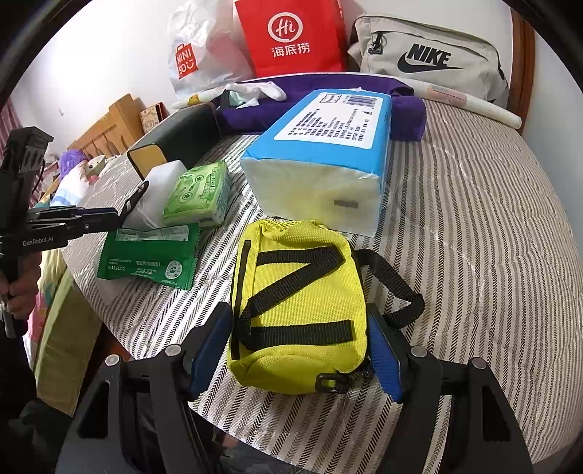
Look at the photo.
**At what distance from the camera does the yellow pouch at pixel (299, 292) appear (centimeters)? Round it. Use a full sentence.**
The distance from the camera to the yellow pouch at pixel (299, 292) is 12 cm.

**What depth does the camera see the striped bedcover at pixel (474, 219) at (centimeters)? Round it. Use a full sentence.**
Relative to the camera, the striped bedcover at pixel (474, 219) sits at a depth of 15 cm.

**Tell me how much more distant the spot at pixel (462, 141) is than the blue tissue pack at pixel (328, 146). (Unit: centimeters) Round it. Use a full sentence.**
The depth of the spot at pixel (462, 141) minus the depth of the blue tissue pack at pixel (328, 146) comes out to 10 cm.

**Is the spot at pixel (349, 131) more distant from the camera than 6 cm? Answer yes or no.**
Yes

**Depth to the spot at pixel (266, 58), please. (Unit: centimeters) Round it. Use a full sentence.**
The camera is separated from the spot at pixel (266, 58) by 41 cm.

**What's the distance to the spot at pixel (174, 340) from the camera position (centimeters)? Round it. Use a full sentence.**
The spot at pixel (174, 340) appears at a camera distance of 13 cm.

**Order the spot at pixel (387, 418) and the spot at pixel (355, 141) by distance to the camera: which is closest? Use a full sentence.**
Of the spot at pixel (387, 418) and the spot at pixel (355, 141), the one in front from the camera's view is the spot at pixel (387, 418).

